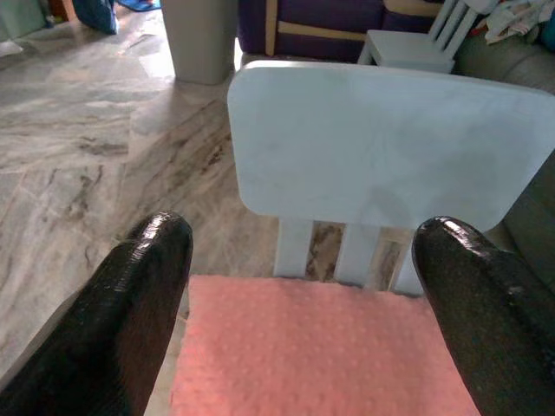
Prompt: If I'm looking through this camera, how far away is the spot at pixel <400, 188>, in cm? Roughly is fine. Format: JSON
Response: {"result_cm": 42}

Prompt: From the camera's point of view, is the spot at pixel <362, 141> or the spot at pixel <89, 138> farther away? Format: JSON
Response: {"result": "spot at pixel <89, 138>"}

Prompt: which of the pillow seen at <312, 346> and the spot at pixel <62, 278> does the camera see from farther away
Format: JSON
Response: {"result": "spot at pixel <62, 278>"}

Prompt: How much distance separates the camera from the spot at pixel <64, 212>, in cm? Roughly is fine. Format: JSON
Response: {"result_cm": 102}

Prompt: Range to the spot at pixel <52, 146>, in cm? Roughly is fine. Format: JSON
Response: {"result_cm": 119}

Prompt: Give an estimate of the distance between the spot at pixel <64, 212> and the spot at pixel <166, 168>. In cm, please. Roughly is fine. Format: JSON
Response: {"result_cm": 32}

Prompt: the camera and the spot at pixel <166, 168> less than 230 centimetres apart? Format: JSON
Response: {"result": true}

